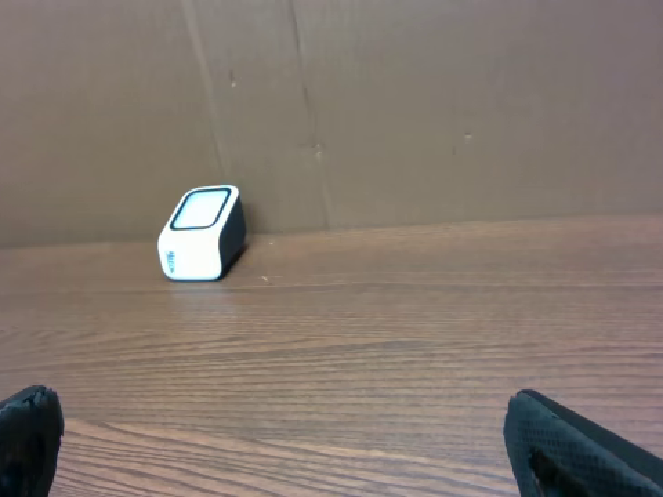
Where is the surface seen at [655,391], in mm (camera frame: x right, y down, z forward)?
(221, 98, 325)

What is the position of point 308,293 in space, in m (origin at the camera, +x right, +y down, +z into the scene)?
(-0.027, 0.051, 0.507)

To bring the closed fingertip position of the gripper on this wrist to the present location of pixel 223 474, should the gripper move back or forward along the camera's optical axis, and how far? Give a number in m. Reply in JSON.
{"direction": "forward", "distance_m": 0.208}

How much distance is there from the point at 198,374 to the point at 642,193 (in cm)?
54.6

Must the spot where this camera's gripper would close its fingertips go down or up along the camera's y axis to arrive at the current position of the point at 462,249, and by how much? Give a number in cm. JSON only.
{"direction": "up", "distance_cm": 3.4}

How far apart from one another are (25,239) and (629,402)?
97.6 centimetres

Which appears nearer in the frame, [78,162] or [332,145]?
[332,145]

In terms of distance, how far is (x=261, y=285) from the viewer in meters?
0.539

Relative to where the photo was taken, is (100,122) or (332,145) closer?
(332,145)

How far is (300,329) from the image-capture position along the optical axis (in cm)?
44.7

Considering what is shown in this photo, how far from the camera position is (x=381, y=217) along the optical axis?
644 millimetres

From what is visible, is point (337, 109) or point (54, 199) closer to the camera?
point (337, 109)

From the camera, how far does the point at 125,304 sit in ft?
1.783

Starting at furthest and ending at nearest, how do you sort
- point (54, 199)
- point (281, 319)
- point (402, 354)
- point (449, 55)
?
point (54, 199) → point (449, 55) → point (281, 319) → point (402, 354)

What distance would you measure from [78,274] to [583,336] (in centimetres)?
65.2

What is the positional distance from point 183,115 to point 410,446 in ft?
1.775

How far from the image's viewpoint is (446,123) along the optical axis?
571mm

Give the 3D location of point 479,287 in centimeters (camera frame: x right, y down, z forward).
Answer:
(15.0, 4.0, 47.2)

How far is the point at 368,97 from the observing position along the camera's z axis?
1.888ft

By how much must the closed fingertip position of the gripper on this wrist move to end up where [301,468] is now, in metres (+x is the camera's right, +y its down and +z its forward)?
(-0.012, 0.114, 0.206)

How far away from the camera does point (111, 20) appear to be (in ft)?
1.964

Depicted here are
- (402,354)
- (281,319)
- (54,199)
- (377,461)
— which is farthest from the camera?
(54,199)

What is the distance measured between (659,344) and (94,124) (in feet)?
2.478

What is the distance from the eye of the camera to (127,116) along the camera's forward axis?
0.661 metres

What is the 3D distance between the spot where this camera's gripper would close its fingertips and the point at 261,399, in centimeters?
28.9

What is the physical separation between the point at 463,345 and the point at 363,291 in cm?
13.2

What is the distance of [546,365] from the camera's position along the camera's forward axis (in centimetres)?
36.0
